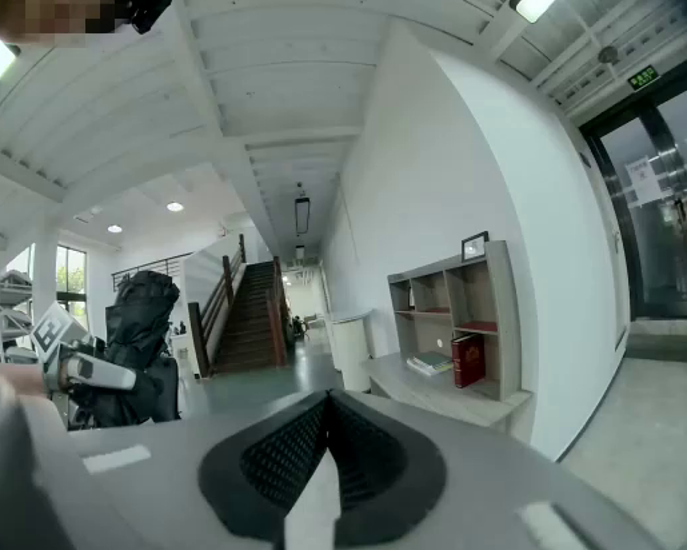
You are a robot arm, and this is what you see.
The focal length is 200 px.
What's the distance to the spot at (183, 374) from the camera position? 2.94 m
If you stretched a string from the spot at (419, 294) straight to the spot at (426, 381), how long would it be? 0.54 m
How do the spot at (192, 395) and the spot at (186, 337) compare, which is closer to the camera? The spot at (192, 395)
